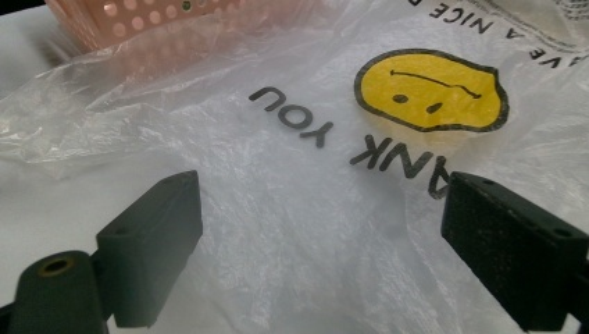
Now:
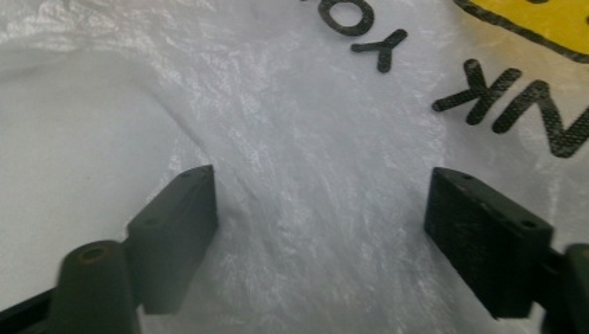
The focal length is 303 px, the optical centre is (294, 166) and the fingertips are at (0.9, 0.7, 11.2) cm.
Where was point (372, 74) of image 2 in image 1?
[313, 149]
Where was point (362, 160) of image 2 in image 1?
[310, 197]
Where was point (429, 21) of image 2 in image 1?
[345, 116]
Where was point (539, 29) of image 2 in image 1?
[402, 117]
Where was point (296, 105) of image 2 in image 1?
[268, 170]
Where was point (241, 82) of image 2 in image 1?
[234, 161]
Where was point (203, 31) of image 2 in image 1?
[210, 134]
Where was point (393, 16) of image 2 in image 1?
[324, 115]
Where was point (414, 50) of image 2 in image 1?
[337, 133]
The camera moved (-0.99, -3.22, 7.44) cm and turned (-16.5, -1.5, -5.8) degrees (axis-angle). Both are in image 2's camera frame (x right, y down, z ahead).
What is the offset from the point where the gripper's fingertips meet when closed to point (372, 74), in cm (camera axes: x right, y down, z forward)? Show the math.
Same point in image 1: (313, 149)
Lens distortion: small
Corrected for the turn = (313, 149) rotated by (16.5, 1.5, 5.8) degrees = (329, 60)
Disparity in x = 329 − 372 = -43 px
Pixels from centre = 329 − 294 = 35 px
Depth = (focal length × move right − pixels from centre × move ahead) ÷ disparity = (303 × (-0.99) − 35 × 7.44) ÷ (-43) = (-299.97 − 260.4) ÷ (-43) = -560.37 ÷ (-43) = 13.0 cm
Right of the camera = (x − centre x) × depth ÷ focal length = (372 − 294) × 13.0 ÷ 303 = 3.3 cm
Down from the camera = (y − centre y) × depth ÷ focal length = (74 − 166) × 13.0 ÷ 303 = -3.9 cm
From the fingertips = (right, down, depth) − fingertips = (3.3, -3.9, 13.0) − (0.9, 0.7, 11.2) = (2.4, -4.6, 1.8) cm
If I closed now, would that point be between the fingertips? no
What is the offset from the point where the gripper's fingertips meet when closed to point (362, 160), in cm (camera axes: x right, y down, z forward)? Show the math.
Same point in image 1: (310, 197)
Lens distortion: small
Corrected for the turn = (310, 197) rotated by (16.5, 1.5, 5.8) degrees = (319, 111)
Disparity in y = 111 − 160 = -49 px
Pixels from centre = 111 − 166 = -55 px
Depth = (focal length × move down − pixels from centre × move ahead) ÷ disparity = (303 × (-3.22) − (-55) × 7.44) ÷ (-49) = (-975.66 − (-409.2)) ÷ (-49) = -566.46 ÷ (-49) = 11.6 cm
Right of the camera = (x − centre x) × depth ÷ focal length = (362 − 294) × 11.6 ÷ 303 = 2.6 cm
Down from the camera = (y − centre y) × depth ÷ focal length = (160 − 166) × 11.6 ÷ 303 = -0.2 cm
From the fingertips = (right, down, depth) − fingertips = (2.6, -0.2, 11.6) − (0.9, 0.7, 11.2) = (1.7, -0.9, 0.4) cm
If I closed now, would that point be between the fingertips? maybe
